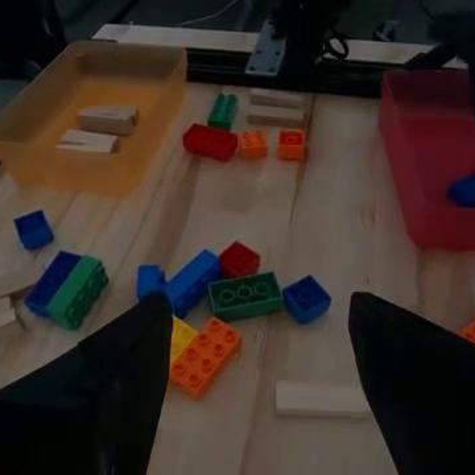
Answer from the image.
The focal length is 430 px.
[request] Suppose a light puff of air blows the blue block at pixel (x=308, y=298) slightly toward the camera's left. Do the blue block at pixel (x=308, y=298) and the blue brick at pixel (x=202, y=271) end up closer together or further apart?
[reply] Closer together
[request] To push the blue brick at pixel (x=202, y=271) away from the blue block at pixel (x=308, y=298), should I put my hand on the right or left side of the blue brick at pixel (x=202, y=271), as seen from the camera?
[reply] Right
